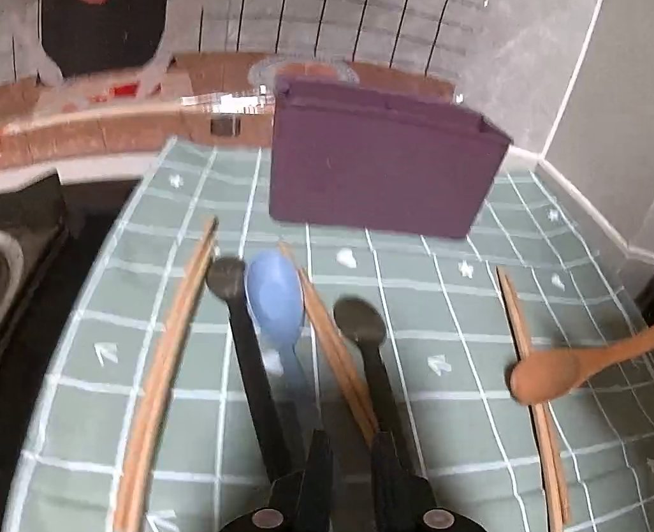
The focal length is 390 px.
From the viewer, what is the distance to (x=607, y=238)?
0.322 meters

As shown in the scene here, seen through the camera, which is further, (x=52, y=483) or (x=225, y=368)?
(x=225, y=368)

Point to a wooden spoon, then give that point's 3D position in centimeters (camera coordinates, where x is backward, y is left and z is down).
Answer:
(551, 374), at (-19.9, -13.4, 6.0)

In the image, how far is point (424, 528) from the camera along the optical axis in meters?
0.068

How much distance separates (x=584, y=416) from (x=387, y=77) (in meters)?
0.376

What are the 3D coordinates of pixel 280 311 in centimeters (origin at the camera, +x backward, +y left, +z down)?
(-23.1, 2.7, 2.7)

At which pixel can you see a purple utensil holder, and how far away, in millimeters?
(379, 164), 290 millimeters

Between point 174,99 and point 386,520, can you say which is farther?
point 174,99

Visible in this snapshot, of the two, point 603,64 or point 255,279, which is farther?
point 603,64

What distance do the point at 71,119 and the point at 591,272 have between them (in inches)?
23.17

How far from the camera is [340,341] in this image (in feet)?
0.728

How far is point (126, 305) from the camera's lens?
225 millimetres

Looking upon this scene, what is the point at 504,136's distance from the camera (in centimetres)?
29.4

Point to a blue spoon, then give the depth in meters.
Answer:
(274, 298), 0.235 meters

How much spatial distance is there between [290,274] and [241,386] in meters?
0.078

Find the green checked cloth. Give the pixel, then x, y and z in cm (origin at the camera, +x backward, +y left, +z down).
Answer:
(443, 304), at (-27.1, -8.3, 2.6)

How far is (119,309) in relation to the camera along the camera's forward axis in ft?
0.726

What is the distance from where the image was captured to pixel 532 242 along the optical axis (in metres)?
0.363

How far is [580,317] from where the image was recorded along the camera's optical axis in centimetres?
28.8

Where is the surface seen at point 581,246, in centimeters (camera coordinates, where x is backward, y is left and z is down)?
(-34.6, -26.1, -3.2)

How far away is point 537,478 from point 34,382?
288mm
